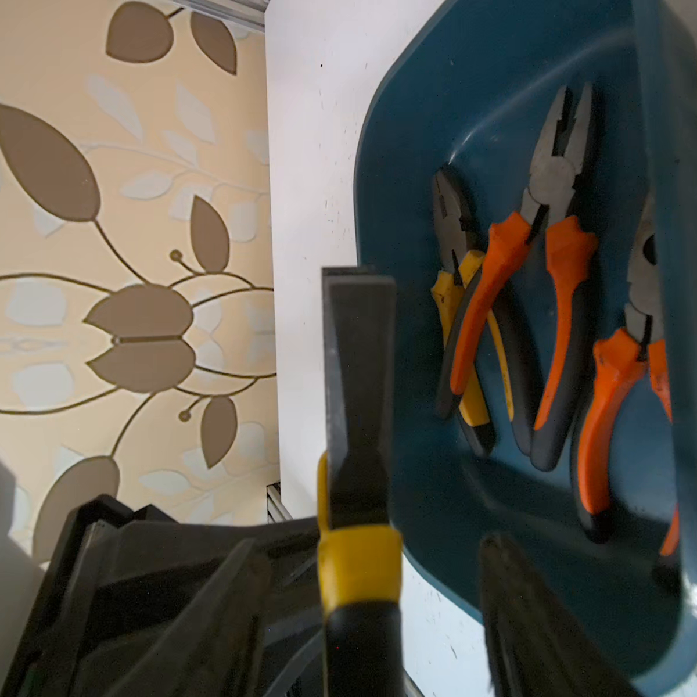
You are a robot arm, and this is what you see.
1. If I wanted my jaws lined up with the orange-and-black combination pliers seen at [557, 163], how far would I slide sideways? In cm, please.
Best guess: 8.8 cm right.
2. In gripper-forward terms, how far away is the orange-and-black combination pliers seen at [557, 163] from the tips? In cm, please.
Approximately 13.5 cm.
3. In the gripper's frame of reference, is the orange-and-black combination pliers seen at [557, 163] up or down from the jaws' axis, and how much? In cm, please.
You'd move 7.6 cm up.
